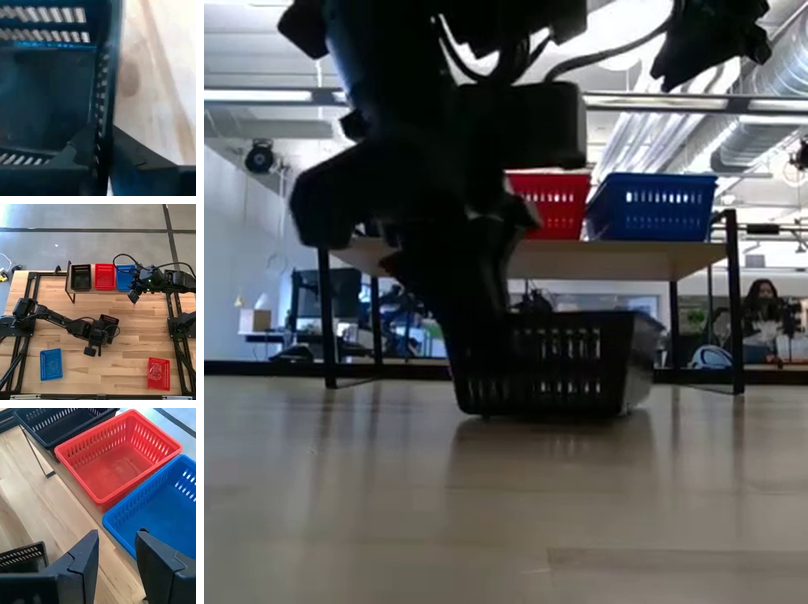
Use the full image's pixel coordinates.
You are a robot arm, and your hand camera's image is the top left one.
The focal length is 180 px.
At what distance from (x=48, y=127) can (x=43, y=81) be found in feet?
0.117

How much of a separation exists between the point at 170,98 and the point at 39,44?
10.7cm

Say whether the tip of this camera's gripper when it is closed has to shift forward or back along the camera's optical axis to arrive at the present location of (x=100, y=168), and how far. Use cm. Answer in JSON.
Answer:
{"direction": "back", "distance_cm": 2.7}

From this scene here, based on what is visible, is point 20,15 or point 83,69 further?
point 83,69

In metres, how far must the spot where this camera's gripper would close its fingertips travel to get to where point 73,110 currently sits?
0.034

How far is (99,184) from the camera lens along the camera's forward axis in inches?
3.21

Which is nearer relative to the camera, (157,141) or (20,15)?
(20,15)

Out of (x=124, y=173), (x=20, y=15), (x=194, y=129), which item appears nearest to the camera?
(x=124, y=173)

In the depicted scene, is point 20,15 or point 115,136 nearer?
point 115,136

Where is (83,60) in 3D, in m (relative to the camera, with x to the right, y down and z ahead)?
(-0.012, -0.028, 0.133)

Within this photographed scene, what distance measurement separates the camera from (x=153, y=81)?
0.135 metres

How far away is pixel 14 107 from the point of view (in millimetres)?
138

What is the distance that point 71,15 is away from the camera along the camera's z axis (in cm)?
10.3

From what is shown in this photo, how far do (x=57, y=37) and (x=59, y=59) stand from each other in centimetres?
1.7

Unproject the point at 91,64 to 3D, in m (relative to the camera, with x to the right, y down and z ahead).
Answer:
(-0.005, -0.025, 0.133)

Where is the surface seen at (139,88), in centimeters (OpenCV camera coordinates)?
(3.1, -0.7, 13.5)

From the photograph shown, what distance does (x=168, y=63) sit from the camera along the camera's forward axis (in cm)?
13.4

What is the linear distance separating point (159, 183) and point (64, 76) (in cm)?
10.6

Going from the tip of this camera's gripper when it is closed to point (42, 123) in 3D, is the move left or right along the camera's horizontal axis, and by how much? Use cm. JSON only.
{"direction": "left", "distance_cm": 4.6}

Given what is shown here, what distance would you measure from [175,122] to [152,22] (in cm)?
7.7

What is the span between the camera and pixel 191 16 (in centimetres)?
13.3

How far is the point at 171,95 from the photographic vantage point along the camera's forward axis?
0.134m

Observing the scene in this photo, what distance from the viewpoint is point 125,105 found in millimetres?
136

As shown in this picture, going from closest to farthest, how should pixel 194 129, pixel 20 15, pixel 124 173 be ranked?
pixel 124 173, pixel 20 15, pixel 194 129

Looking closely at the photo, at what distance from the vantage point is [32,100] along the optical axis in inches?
5.40

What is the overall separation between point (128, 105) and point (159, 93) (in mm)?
24

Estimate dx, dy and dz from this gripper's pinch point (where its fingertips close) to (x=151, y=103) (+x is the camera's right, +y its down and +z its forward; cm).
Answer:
(3.7, -1.6, 2.5)
